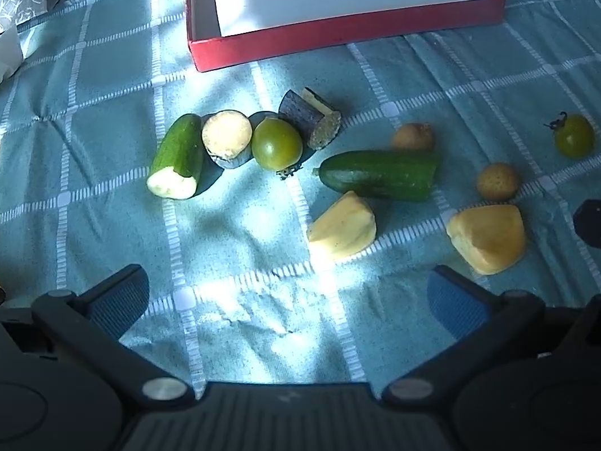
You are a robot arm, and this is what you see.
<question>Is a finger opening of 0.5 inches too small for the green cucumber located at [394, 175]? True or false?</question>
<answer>true</answer>
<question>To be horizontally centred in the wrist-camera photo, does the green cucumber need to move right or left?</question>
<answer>left</answer>
